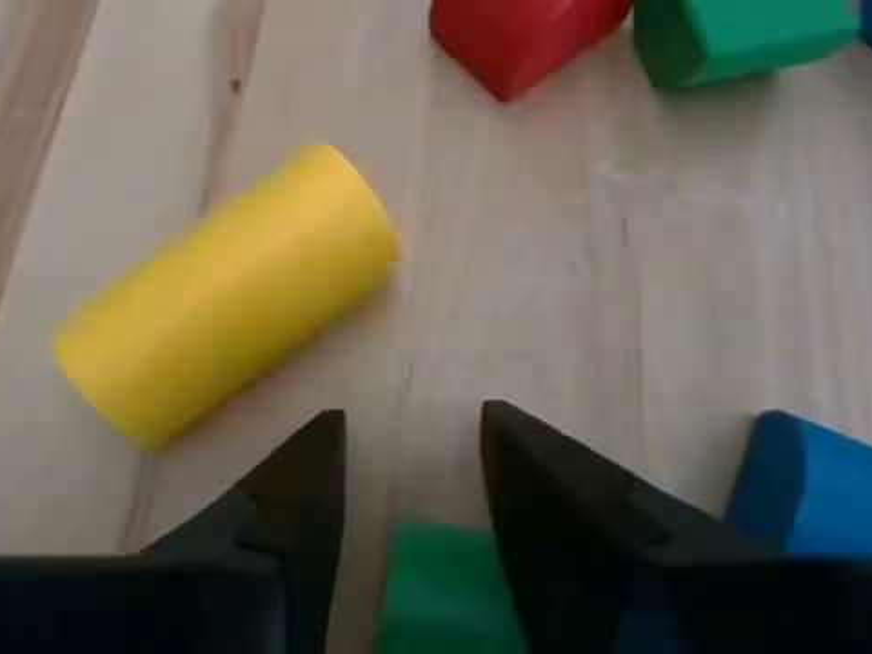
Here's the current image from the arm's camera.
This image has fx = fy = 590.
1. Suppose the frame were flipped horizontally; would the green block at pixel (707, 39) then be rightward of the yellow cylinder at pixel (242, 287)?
no
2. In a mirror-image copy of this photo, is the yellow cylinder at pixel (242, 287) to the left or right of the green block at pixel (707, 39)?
right
